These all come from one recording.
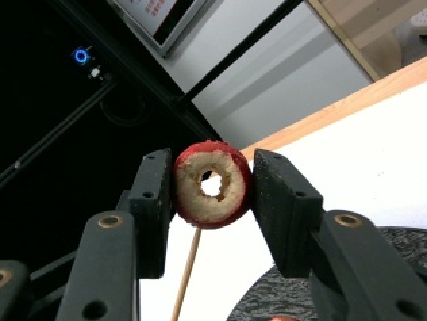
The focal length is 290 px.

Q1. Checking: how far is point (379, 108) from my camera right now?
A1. 33.7 cm.

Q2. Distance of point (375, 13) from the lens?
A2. 117.0 cm.

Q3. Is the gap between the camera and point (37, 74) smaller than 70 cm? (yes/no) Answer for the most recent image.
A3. No.

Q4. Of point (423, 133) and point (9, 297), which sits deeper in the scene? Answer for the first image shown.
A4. Point (423, 133).

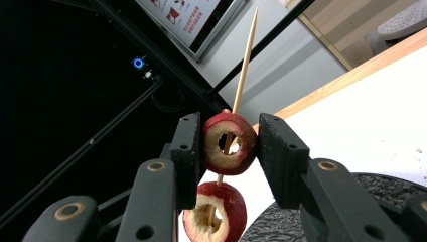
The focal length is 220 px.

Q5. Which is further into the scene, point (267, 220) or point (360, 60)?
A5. Point (360, 60).

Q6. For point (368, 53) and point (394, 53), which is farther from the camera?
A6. Point (368, 53).

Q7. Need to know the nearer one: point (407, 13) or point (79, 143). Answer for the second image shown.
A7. Point (79, 143).

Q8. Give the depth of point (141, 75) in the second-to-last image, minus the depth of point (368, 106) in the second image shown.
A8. 108.9 cm.

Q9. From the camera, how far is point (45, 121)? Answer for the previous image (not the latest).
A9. 116.5 cm.

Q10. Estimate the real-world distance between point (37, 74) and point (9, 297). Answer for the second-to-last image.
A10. 141.0 cm.

